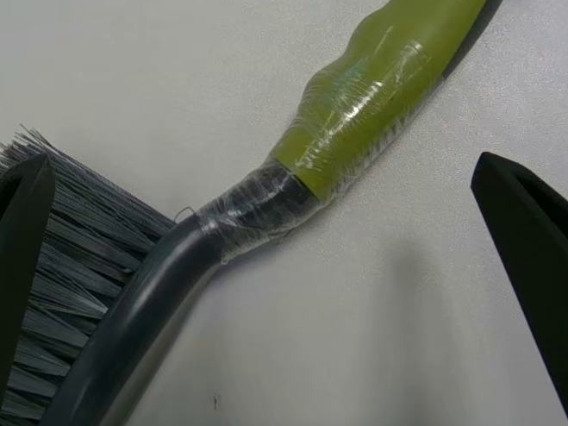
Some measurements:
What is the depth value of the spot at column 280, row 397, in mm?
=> Approximately 180 mm
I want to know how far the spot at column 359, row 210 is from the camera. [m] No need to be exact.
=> Approximately 0.18 m
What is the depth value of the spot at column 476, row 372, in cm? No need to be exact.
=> Approximately 17 cm
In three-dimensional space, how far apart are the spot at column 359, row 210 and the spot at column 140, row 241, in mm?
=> Approximately 69 mm
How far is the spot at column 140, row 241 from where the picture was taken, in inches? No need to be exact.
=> Approximately 6 in
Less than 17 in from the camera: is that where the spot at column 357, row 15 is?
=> Yes
